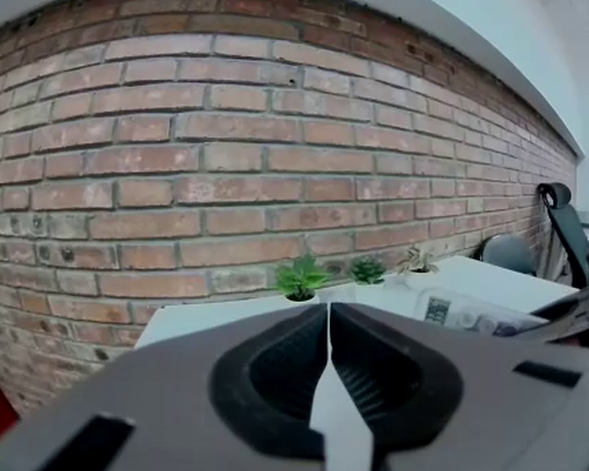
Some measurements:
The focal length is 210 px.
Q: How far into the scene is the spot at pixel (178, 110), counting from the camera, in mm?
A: Looks like 314 millimeters.
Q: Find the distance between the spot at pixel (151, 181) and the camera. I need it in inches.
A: It's roughly 13.0 inches from the lens.
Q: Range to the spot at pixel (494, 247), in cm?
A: I'd estimate 52.4 centimeters.
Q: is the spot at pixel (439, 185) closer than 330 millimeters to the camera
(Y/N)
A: N
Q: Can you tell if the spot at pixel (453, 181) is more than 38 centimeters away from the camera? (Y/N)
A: Y
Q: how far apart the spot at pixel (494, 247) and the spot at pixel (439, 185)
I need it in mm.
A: I'd say 345 millimeters.
